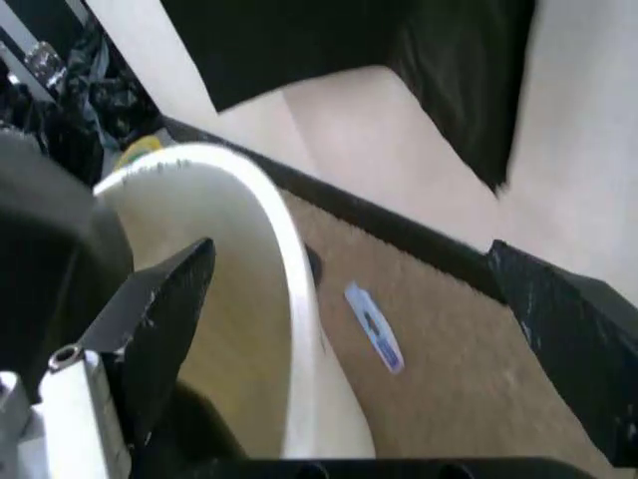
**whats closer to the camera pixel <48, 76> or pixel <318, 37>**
Pixel <318, 37>

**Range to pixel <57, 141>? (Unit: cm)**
78.5 centimetres

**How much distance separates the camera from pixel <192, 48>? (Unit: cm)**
29.5 centimetres

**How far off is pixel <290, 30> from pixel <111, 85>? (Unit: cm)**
81.1 centimetres

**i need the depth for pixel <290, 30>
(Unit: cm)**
24.8 centimetres

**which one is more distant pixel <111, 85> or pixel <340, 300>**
Pixel <111, 85>

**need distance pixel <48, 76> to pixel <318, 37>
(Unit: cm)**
106.3 centimetres

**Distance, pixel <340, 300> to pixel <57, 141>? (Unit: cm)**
78.4 centimetres

